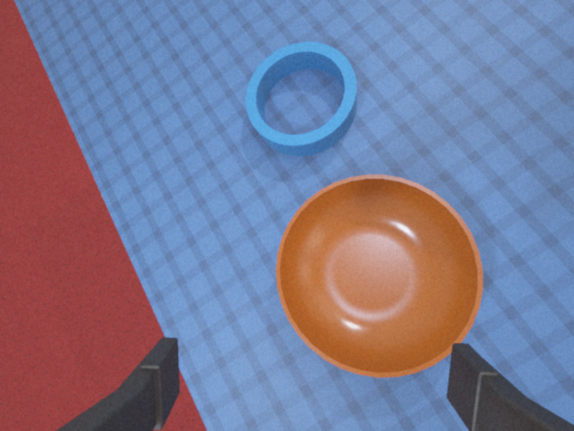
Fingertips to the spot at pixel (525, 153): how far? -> about 237 millimeters
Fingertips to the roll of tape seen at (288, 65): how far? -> about 261 millimeters
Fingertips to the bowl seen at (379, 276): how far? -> about 151 millimeters
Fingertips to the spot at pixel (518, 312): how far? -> about 192 millimeters
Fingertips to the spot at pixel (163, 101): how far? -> about 311 millimeters
